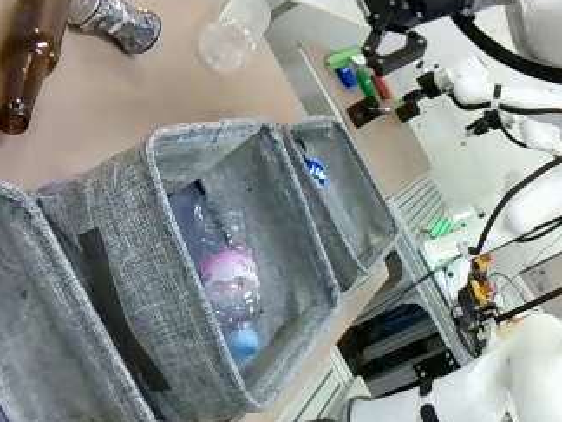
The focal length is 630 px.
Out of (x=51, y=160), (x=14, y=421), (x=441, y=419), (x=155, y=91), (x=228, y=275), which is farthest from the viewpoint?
(x=441, y=419)

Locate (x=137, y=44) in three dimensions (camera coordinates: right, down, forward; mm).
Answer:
(-163, -196, 701)

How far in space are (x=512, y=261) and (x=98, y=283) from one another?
283.1 cm

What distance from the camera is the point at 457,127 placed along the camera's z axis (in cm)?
321.5

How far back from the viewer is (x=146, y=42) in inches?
27.72

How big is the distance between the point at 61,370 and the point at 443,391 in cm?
69.0

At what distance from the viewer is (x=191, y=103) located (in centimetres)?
78.3

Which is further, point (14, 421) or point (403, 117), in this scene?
point (403, 117)

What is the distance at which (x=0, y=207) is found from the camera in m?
0.360

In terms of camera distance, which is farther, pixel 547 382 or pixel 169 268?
pixel 547 382

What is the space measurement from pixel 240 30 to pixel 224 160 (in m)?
0.274

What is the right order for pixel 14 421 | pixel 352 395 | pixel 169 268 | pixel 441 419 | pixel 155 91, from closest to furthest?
1. pixel 14 421
2. pixel 169 268
3. pixel 155 91
4. pixel 441 419
5. pixel 352 395

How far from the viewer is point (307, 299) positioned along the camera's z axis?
0.688m

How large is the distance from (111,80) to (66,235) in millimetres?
260

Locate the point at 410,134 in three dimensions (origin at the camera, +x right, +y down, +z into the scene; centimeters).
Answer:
(55.7, -33.9, 268.7)

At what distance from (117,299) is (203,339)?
68 millimetres

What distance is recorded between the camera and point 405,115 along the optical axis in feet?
8.702

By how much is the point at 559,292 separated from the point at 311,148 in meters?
1.691

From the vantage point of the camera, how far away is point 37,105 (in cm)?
52.7

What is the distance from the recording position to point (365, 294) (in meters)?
0.976

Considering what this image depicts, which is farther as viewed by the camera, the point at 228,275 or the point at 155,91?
the point at 155,91

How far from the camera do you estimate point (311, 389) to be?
98.1 centimetres

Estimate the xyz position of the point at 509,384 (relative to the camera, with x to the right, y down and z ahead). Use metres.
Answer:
(0.347, 0.255, 0.882)
